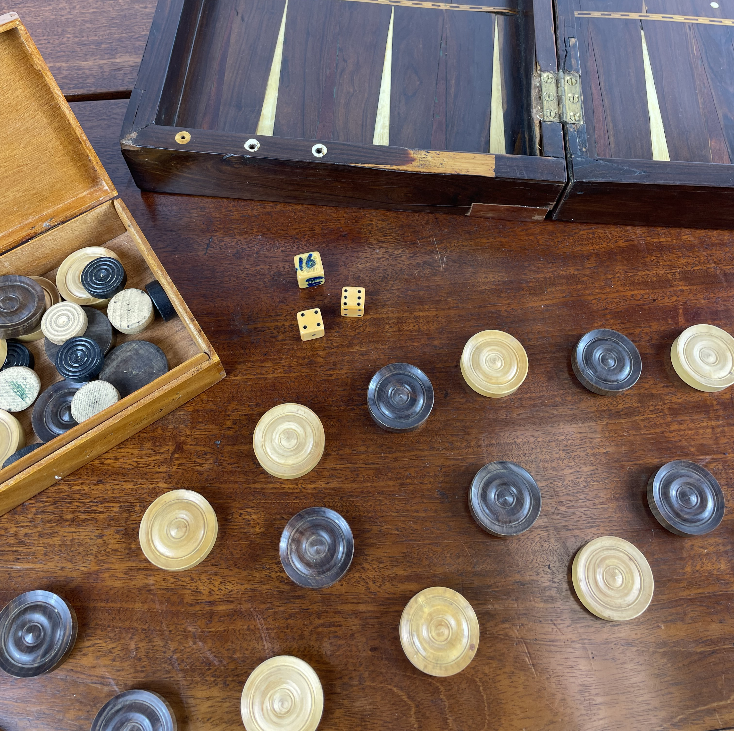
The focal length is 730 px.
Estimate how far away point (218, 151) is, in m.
0.316
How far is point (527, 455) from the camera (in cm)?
30.1
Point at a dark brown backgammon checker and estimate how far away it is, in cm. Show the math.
Position in the image: (316, 547)
Opposite edges: (309, 587), (324, 508)
Span in the image = √((324 - 309)² + (587 - 508)²) = 80 px
True span ≈ 3.1 cm
Depth = focal length · true span / span in the image = 730 · 3.1 / 80 = 28.3 cm
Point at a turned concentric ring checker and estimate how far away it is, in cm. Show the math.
Position in the image: (439, 631)
Opposite edges: (431, 586), (446, 675)
Span in the image = √((446 - 431)² + (675 - 586)²) = 90 px
True span ≈ 3.3 cm
Depth = focal length · true span / span in the image = 730 · 3.3 / 90 = 26.8 cm
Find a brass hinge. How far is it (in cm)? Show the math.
Position in the image: (561, 97)
Opposite edges: (555, 74), (567, 122)
Span in the image = √((567 - 555)² + (122 - 74)²) = 49 px
True span ≈ 2.3 cm
Depth = focal length · true span / span in the image = 730 · 2.3 / 49 = 34.3 cm
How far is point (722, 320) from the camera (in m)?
0.328
